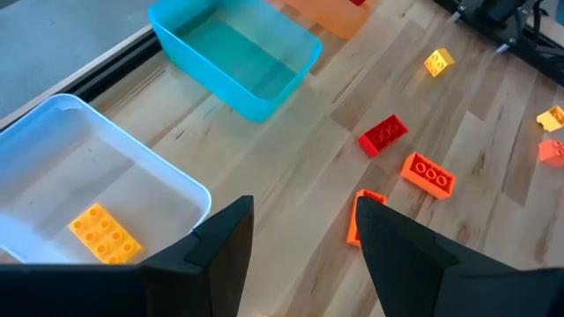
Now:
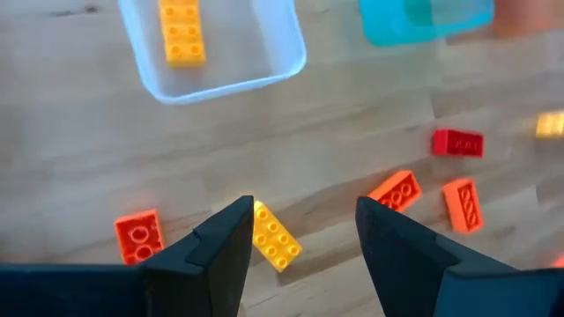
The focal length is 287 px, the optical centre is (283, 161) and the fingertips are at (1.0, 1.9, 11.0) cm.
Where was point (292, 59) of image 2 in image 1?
[201, 195]
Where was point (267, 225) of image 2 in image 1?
out of view
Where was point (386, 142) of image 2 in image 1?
[329, 180]
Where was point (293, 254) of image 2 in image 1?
out of view
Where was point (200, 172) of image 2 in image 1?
out of view
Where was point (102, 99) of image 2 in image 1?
out of view
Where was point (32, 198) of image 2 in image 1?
out of view
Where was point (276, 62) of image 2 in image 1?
[196, 200]
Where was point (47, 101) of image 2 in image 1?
out of view
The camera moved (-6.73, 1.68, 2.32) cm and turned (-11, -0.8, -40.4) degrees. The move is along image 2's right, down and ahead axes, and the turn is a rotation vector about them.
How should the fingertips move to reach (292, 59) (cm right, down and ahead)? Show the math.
Same point in image 1: (201, 195)
Lens distortion: small
Corrected for the turn = (201, 195) rotated by (11, 0.8, 40.4) degrees = (220, 84)
Parallax in x = 220 - 292 = -72 px
Pixels from centre = 220 - 283 = -63 px
Depth = (focal length * move right - pixels from centre * move ahead) / parallax = (287 * (-6.73) - (-63) * 2.32) / (-72) = (-1931.51 - (-146.16)) / (-72) = -1785.35 / (-72) = 24.8 cm
Right of the camera = (x - centre x) * depth / focal length = (292 - 283) * 24.8 / 287 = 0.8 cm
Down from the camera = (y - centre y) * depth / focal length = (59 - 161) * 24.8 / 287 = -8.8 cm
Offset = (right, down, depth) - fingertips = (0.8, -8.8, 24.8) - (1.0, 1.9, 11.0) = (-0.2, -10.7, 13.8) cm
Would the fingertips close on that exact spot? no
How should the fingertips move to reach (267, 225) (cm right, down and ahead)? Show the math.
Same point in image 1: out of view, so can't triangulate
Depth by eye ≈ 27.1 cm
Right of the camera = (x - centre x) * depth / focal length = (267 - 283) * 27.1 / 287 = -1.5 cm
Down from the camera = (y - centre y) * depth / focal length = (225 - 161) * 27.1 / 287 = 6.0 cm
Offset = (right, down, depth) - fingertips = (-1.5, 6.0, 27.1) - (1.0, 1.9, 11.0) = (-2.5, 4.1, 16.1) cm
Would the fingertips close on that exact spot? no
